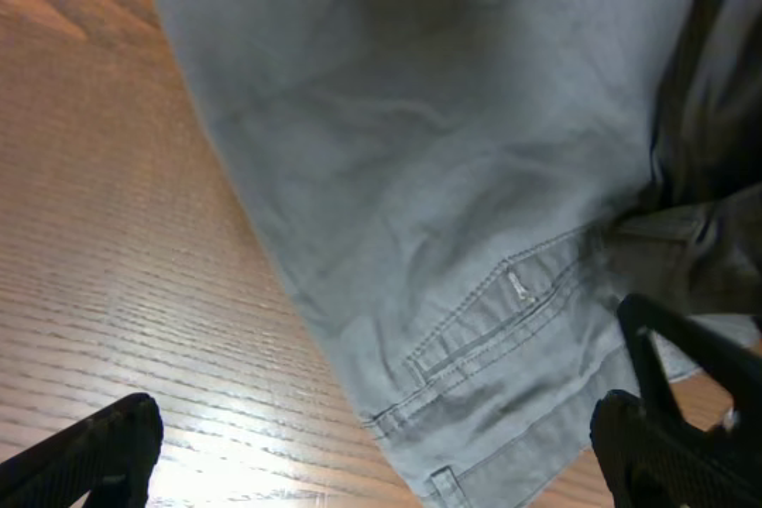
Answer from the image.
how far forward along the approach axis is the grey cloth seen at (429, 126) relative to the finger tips 168 millimeters more.
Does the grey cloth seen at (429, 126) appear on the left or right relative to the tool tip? Going by the photo, right.
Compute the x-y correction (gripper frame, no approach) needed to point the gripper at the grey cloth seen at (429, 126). The gripper should go 25 millimeters to the right and 28 millimeters up.
